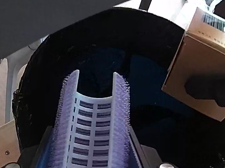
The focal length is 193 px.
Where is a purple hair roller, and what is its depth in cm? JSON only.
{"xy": [93, 136], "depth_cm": 8.6}
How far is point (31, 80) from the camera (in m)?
0.157
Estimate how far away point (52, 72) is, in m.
0.182
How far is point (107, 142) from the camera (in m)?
0.084
